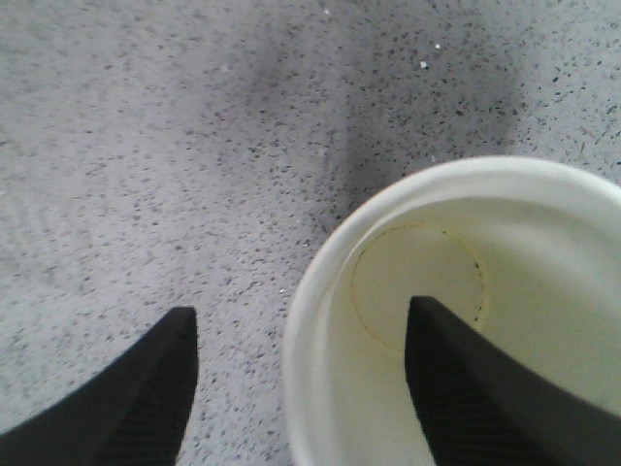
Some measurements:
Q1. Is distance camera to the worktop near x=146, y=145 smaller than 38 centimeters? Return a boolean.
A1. true

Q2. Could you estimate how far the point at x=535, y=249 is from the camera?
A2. 14.3 centimeters

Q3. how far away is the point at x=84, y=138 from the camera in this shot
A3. 24.5 centimeters

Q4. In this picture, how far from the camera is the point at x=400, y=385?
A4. 19.1 centimeters

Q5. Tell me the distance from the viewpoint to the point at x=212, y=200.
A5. 23.7 centimeters

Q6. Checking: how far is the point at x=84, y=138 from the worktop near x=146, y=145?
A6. 3.3 centimeters

